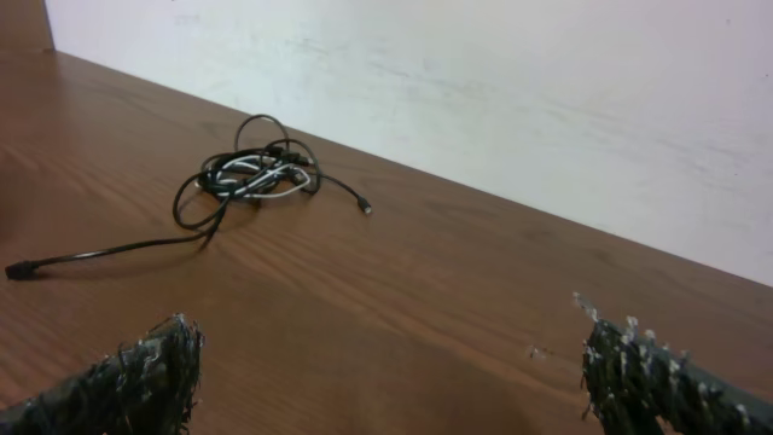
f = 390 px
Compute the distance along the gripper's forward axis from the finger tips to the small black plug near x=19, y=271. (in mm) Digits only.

190

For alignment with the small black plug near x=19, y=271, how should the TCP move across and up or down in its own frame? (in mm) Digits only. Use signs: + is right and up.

-291, -98

